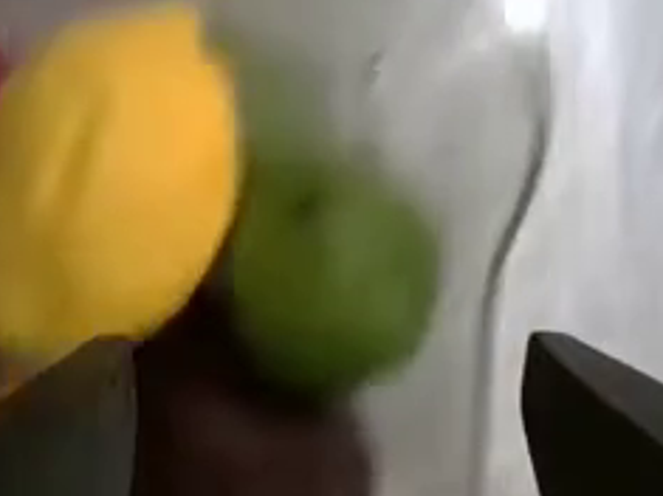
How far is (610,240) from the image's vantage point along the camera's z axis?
0.258m

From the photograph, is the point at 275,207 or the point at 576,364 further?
the point at 275,207

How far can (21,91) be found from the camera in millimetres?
165

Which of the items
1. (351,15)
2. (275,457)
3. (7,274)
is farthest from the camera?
(351,15)

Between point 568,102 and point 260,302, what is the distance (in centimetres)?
11.3

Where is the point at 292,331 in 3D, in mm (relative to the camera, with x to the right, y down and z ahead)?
(-8, 17, 185)

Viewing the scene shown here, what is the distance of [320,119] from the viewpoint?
0.818ft

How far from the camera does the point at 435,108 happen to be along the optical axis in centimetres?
25.0

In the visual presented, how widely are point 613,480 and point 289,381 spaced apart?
113 millimetres

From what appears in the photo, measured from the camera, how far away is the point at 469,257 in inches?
10.12

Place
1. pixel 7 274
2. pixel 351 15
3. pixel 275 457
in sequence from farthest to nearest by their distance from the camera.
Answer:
pixel 351 15 → pixel 275 457 → pixel 7 274

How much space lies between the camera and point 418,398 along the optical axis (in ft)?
0.861

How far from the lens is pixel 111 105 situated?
16.2 centimetres

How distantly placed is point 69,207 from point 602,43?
0.510 feet

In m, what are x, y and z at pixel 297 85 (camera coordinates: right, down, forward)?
(-0.010, -0.044, 0.246)

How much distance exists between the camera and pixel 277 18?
0.244 metres

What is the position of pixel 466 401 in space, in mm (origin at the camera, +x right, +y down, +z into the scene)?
(37, 43, 263)

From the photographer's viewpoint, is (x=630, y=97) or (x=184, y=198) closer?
(x=184, y=198)

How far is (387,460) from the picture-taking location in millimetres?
265

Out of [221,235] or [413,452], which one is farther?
[413,452]

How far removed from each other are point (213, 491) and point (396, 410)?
8.4cm

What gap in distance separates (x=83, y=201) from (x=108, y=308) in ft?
0.072

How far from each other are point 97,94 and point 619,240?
0.156m
